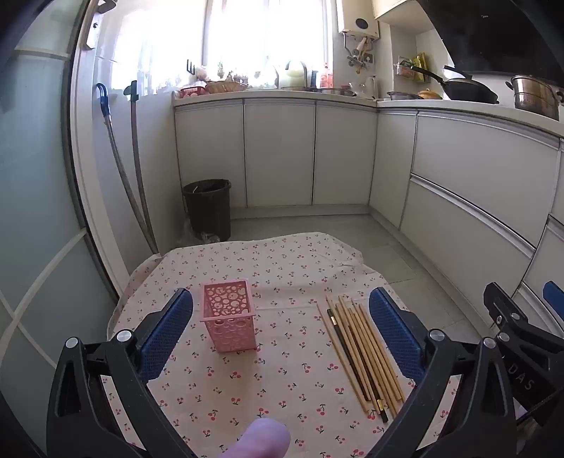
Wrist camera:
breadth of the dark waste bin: 218 mm
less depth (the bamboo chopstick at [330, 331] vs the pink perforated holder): the pink perforated holder
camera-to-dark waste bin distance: 968 mm
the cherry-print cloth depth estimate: 270 mm
